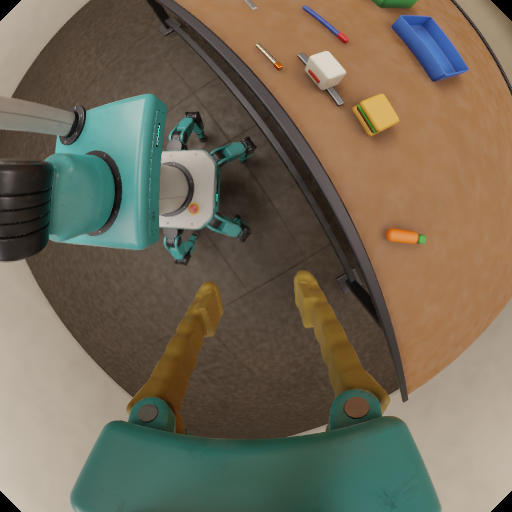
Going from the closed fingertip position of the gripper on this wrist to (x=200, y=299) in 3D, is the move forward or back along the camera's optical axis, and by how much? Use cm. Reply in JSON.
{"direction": "back", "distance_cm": 1.9}

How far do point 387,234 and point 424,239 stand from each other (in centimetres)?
8.5

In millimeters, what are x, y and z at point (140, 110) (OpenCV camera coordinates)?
(-196, -246, 256)

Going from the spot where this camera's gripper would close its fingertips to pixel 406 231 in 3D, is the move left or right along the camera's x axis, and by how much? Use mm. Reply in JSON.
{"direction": "right", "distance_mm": 266}

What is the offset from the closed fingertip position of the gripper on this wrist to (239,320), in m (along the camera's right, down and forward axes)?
(-0.111, 0.395, 1.166)

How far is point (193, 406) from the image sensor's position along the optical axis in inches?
67.18

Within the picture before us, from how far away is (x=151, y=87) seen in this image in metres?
0.892

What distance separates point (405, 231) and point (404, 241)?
1.8cm

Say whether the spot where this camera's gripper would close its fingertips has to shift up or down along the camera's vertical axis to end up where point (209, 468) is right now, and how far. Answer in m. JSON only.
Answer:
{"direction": "down", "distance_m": 0.020}

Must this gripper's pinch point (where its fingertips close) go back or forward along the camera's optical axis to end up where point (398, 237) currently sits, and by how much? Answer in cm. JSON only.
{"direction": "forward", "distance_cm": 12.8}

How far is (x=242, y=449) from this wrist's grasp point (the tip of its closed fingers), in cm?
13.7

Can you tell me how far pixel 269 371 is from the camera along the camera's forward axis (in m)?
1.487

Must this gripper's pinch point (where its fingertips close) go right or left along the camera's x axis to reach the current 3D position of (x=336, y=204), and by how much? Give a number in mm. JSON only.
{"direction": "right", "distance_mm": 123}

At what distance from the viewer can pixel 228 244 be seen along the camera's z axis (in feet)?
3.894

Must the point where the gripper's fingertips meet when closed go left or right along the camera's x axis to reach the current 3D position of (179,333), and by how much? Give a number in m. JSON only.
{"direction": "left", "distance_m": 0.047}

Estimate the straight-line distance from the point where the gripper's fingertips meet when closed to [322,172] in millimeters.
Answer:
218

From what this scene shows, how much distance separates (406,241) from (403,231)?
0.020 meters

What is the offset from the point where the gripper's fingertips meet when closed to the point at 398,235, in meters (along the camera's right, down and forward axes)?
(0.244, -0.068, 0.128)

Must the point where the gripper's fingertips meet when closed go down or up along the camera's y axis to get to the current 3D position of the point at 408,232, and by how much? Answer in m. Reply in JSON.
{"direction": "up", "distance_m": 0.075}

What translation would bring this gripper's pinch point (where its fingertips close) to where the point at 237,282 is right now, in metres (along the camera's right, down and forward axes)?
(-0.113, 0.128, 1.083)
